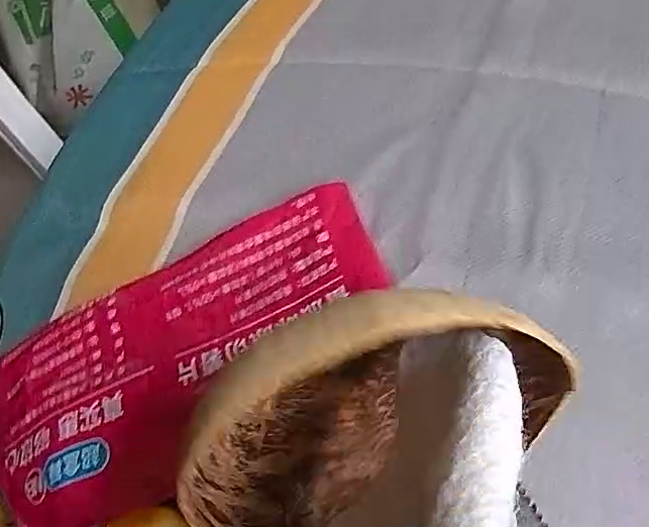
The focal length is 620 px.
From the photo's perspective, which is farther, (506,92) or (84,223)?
(84,223)

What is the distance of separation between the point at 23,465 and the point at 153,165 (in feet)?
0.522

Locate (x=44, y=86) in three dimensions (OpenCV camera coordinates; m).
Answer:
(-0.472, -0.309, 0.936)

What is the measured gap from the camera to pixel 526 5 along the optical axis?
300 mm

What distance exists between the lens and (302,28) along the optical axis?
34.2cm

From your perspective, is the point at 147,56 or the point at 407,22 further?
the point at 147,56

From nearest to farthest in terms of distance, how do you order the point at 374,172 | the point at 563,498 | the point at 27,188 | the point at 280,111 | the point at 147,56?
the point at 563,498 → the point at 374,172 → the point at 280,111 → the point at 147,56 → the point at 27,188

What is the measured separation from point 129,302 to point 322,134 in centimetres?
11.2

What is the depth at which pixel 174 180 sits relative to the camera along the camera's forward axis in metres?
0.302

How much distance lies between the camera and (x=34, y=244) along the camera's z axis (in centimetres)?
31.8

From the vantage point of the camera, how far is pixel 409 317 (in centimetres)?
12.7

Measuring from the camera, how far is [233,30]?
1.195 ft

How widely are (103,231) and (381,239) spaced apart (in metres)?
0.147

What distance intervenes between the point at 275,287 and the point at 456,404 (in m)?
0.131

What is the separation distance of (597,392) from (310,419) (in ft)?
0.325

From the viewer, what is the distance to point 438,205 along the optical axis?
0.242 metres

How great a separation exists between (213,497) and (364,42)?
24.3cm

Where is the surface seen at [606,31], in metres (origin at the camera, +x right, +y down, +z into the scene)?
(0.131, -0.123, 0.274)

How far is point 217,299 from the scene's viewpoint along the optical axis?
0.243 m

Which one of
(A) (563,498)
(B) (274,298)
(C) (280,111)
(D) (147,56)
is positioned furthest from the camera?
(D) (147,56)

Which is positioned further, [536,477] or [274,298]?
[274,298]

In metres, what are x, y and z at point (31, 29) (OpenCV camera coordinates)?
(-0.499, -0.403, 0.904)

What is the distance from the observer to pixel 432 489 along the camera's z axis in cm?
10.2
